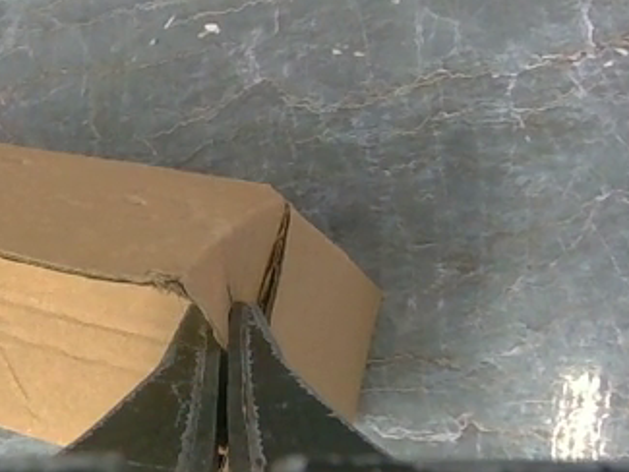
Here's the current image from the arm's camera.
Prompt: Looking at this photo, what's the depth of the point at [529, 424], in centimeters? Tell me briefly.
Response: Looks like 31.9 cm.

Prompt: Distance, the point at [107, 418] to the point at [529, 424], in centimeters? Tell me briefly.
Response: Around 26.1 cm.

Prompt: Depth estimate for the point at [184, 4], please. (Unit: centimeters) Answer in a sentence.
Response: It's about 37.0 cm away.

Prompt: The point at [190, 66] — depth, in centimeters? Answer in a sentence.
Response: It's about 36.6 cm away.

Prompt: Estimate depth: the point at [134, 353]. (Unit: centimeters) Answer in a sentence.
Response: That's 15.8 cm.

